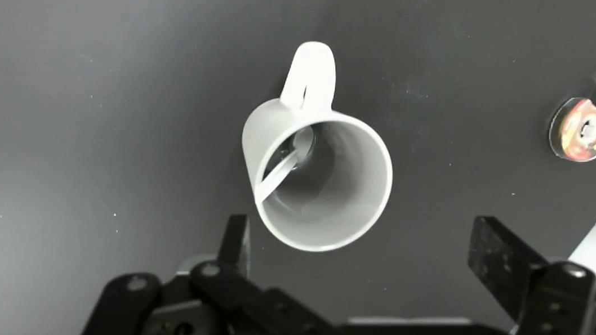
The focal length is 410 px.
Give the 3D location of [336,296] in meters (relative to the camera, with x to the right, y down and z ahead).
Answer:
(0.040, 0.137, 0.433)

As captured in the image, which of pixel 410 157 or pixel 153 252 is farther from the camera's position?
pixel 410 157

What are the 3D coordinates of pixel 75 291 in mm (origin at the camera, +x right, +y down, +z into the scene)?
(-199, 111, 359)

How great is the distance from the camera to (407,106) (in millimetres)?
387

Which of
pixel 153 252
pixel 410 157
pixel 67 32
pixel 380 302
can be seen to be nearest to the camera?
pixel 67 32

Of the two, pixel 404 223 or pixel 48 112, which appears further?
pixel 404 223

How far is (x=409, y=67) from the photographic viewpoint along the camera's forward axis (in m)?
0.376

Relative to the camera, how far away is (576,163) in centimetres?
45.6

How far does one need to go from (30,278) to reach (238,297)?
0.335 metres

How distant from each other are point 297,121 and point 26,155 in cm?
22.8

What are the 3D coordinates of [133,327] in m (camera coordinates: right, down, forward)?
(-0.036, 0.036, 0.089)

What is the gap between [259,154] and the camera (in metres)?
0.243

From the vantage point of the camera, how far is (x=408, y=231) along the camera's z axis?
1.411ft

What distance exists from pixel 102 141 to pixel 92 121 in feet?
0.055

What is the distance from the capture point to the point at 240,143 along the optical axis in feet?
1.173

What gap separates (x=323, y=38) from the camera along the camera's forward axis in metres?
0.349

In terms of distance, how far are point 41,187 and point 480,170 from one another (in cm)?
40.6

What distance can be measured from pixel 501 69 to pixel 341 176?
19.0 cm

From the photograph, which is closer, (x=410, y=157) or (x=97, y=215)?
(x=97, y=215)

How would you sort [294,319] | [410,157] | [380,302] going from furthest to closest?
[380,302] → [410,157] → [294,319]

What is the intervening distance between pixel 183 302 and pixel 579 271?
0.360 feet

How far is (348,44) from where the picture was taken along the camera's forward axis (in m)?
0.356

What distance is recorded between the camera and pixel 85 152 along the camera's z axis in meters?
0.328
